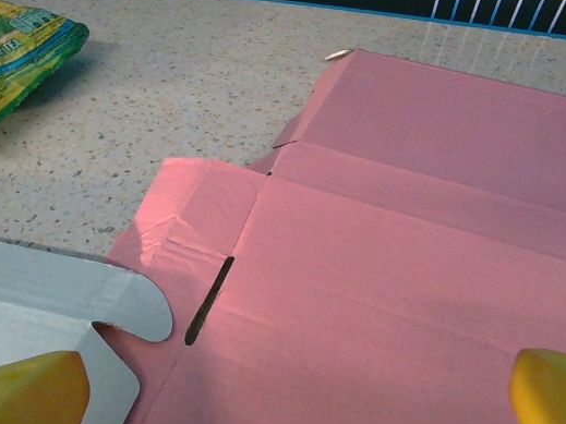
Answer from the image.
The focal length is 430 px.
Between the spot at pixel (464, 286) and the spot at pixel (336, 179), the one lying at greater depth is the spot at pixel (336, 179).
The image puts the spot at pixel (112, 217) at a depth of 8 in.
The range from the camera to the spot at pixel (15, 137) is 10 in.
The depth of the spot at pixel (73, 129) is 10 in.
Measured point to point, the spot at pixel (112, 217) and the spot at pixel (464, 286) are 6 in apart.
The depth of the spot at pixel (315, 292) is 6 in.
